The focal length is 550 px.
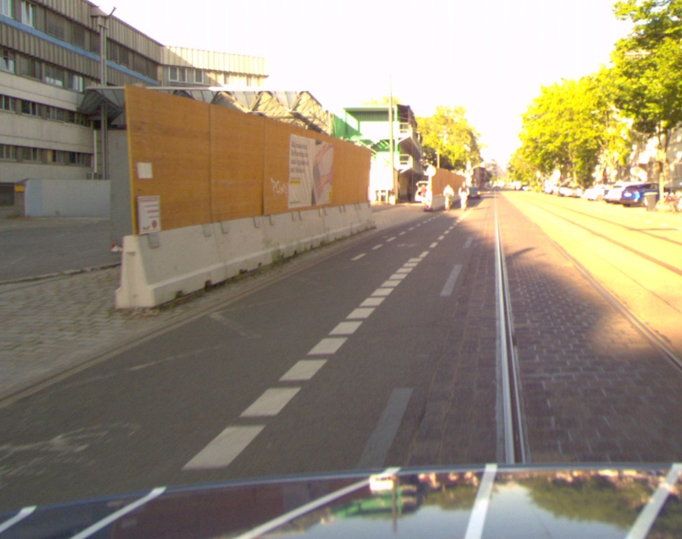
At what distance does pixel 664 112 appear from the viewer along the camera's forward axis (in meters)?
23.4

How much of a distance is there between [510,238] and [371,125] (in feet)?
120

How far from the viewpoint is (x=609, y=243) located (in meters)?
14.5

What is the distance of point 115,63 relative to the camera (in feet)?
170

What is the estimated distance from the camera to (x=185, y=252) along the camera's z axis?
373 inches

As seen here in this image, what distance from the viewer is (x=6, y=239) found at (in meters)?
19.3

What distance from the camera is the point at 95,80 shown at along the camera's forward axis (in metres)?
48.9

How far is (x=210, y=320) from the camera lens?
869 cm

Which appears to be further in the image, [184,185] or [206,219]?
[206,219]

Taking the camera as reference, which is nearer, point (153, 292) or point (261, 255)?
point (153, 292)

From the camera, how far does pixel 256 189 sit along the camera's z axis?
11710 millimetres

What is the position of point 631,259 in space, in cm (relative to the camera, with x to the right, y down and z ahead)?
(634, -12, 1110)

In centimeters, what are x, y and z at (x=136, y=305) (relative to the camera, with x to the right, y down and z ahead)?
(-250, 40, 843)

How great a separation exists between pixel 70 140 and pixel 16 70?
6474mm

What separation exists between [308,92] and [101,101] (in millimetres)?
15707

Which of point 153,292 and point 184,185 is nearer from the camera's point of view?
point 153,292

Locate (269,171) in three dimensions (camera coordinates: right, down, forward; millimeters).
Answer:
(-1343, -2063, 12233)

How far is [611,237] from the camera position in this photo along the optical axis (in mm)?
15796

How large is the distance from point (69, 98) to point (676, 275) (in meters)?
45.6

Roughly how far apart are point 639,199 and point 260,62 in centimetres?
4518

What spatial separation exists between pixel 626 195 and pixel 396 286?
29.3m

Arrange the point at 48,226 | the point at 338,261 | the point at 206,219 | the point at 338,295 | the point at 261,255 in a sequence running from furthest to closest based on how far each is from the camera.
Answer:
the point at 48,226 → the point at 338,261 → the point at 261,255 → the point at 206,219 → the point at 338,295

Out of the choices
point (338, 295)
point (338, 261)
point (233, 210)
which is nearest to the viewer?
point (338, 295)
